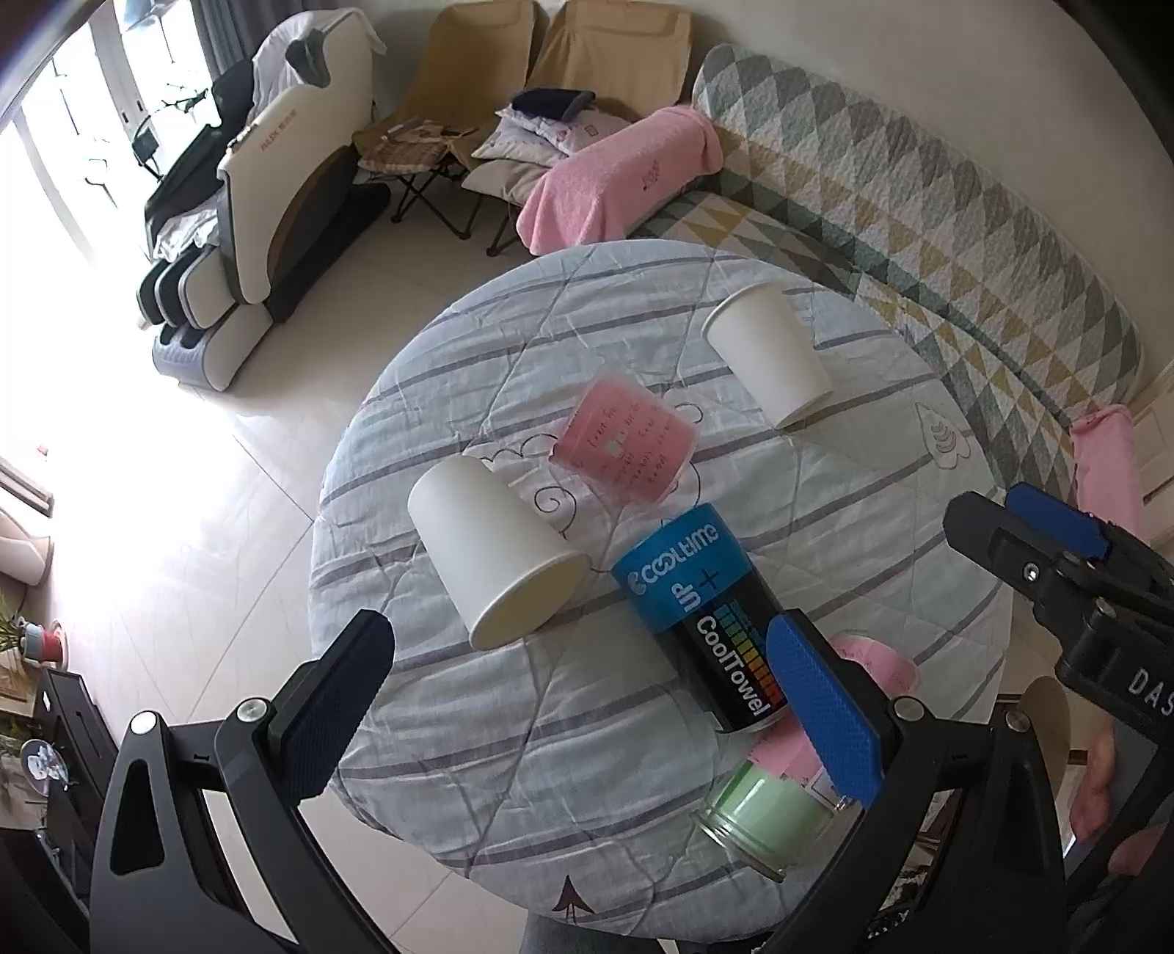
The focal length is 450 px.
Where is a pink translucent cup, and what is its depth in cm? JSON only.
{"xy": [628, 448], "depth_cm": 23.7}
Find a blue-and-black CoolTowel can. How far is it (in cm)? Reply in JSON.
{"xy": [705, 624], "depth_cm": 19.3}
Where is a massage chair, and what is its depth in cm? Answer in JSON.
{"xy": [287, 206], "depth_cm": 102.8}
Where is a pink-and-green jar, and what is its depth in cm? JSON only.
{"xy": [786, 793], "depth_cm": 15.5}
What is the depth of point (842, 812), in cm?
15.1
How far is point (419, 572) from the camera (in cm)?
25.6
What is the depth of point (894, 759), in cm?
5.1
